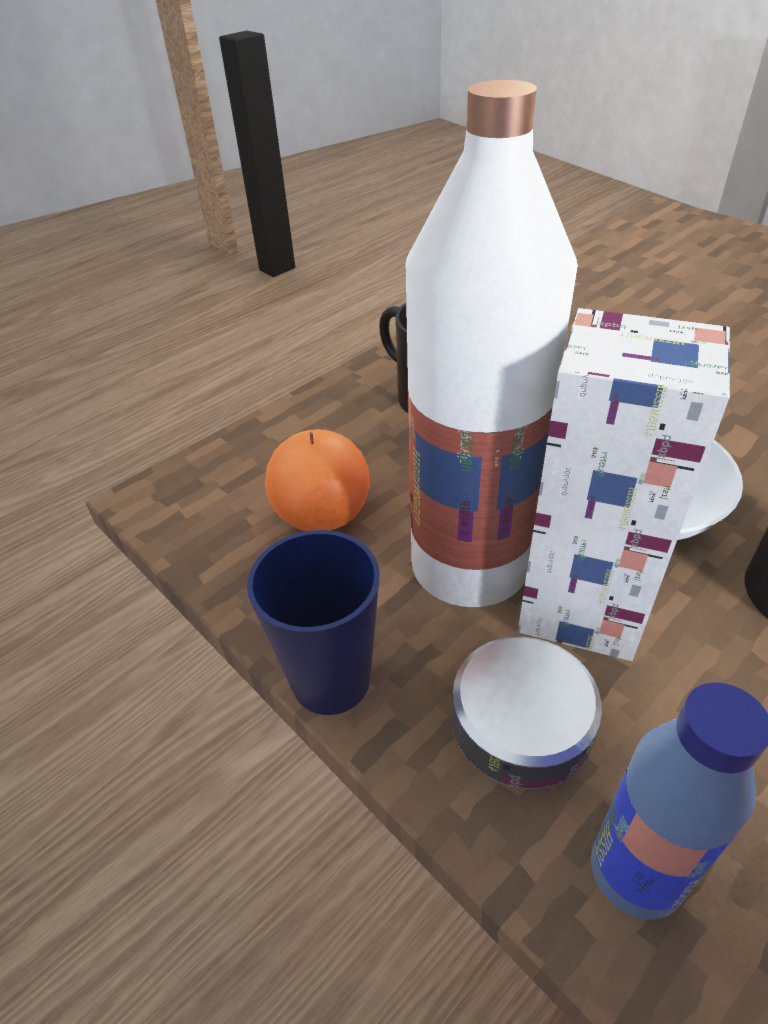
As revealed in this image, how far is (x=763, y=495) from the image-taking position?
55.8 centimetres

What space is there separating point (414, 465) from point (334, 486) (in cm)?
8.6

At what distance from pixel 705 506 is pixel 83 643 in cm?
123.0

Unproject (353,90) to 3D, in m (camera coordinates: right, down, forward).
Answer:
(-0.156, -2.153, 3.526)

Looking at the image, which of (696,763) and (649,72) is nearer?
(696,763)

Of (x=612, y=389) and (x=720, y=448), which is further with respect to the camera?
(x=720, y=448)

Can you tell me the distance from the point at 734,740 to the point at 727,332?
0.664 feet

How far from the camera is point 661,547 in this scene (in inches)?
14.87

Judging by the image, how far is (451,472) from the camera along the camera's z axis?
16.04 inches

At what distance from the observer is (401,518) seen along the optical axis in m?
0.556

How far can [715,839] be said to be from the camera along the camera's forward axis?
27.3 centimetres

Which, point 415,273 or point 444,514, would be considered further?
point 444,514

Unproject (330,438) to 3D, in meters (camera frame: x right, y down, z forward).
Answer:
(-0.040, -0.055, 0.517)

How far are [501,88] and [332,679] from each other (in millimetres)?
308

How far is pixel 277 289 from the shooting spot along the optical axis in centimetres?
245.6

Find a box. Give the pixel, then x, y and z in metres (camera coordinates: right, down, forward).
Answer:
(620,473), at (0.121, -0.020, 0.354)

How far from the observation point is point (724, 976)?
0.326m

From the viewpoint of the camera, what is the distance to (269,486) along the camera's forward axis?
1.693 ft
